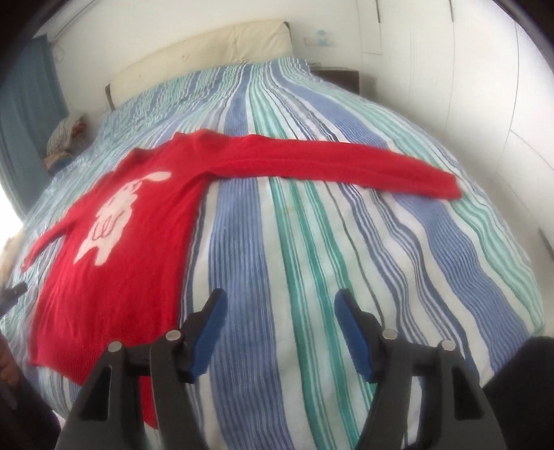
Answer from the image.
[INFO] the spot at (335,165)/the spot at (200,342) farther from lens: the spot at (335,165)
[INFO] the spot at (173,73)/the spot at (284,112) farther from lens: the spot at (173,73)
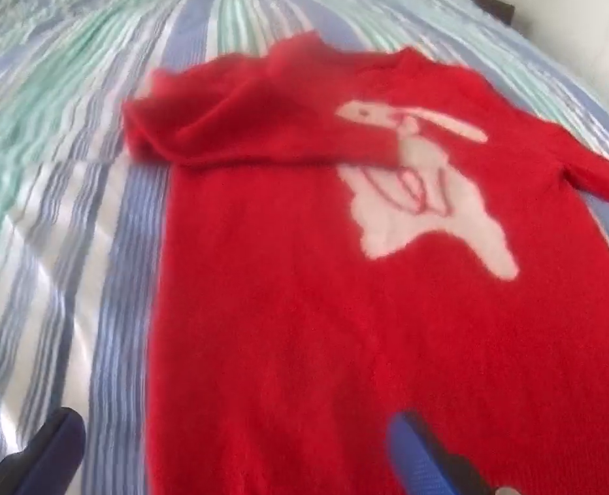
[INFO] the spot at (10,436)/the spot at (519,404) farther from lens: the spot at (519,404)
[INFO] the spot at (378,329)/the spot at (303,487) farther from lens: the spot at (378,329)
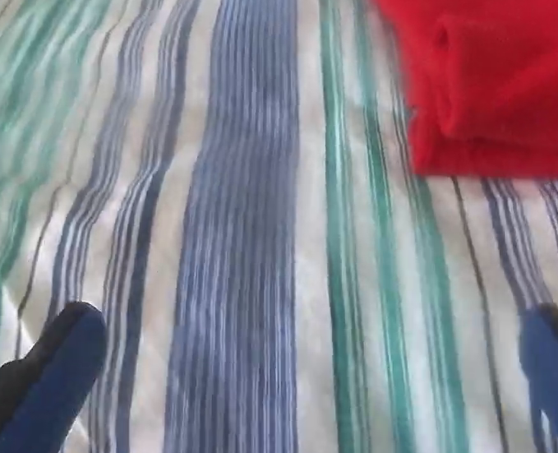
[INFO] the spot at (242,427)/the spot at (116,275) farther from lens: the spot at (116,275)
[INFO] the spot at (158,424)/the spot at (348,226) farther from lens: the spot at (348,226)
